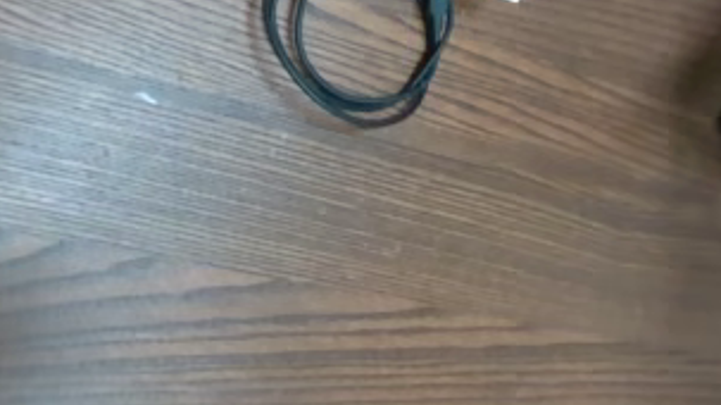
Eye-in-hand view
> Which one is less deep in the scene, the spot at pixel <681, 17> or the spot at pixel <329, 303>?
spot at pixel <329, 303>
> How far off is the spot at pixel <389, 256> from the spot at pixel <529, 146>? Give it in inches.
4.7
> For this photo, is the spot at pixel <389, 256> or the spot at pixel <74, 303> closer to the camera?
spot at pixel <74, 303>
> Give me the depth of the spot at pixel <700, 15>. Give it in inches.
23.0
> which one is more distant the spot at pixel <529, 146> or the spot at pixel <91, 284>
spot at pixel <529, 146>
> Estimate how far the spot at pixel <74, 303> lies from the spot at pixel <700, 15> in the physical scene. Give it in inches.
18.2
